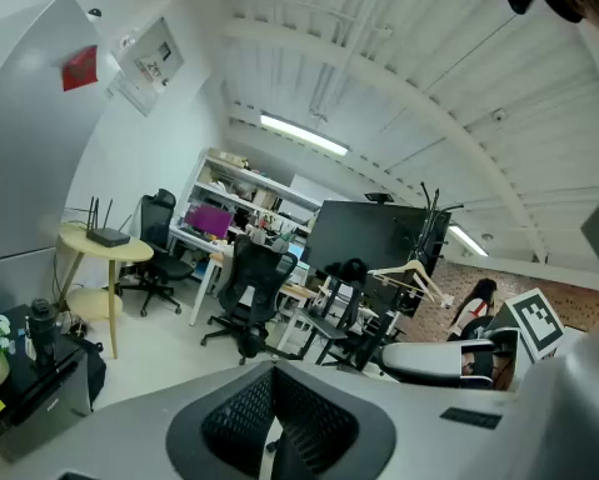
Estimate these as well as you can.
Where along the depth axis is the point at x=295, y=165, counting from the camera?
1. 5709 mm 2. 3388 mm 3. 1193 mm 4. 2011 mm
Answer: 2
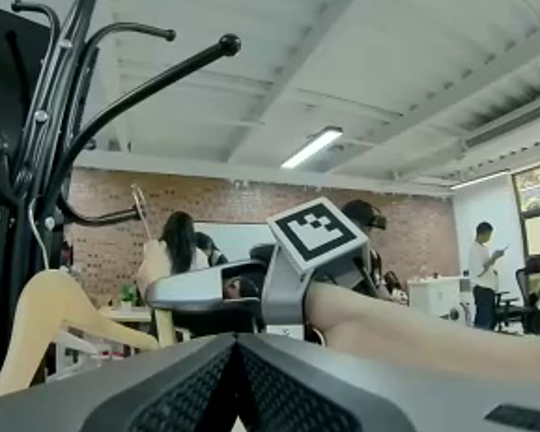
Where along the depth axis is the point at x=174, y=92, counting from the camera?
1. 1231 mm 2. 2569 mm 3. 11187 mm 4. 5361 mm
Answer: 2
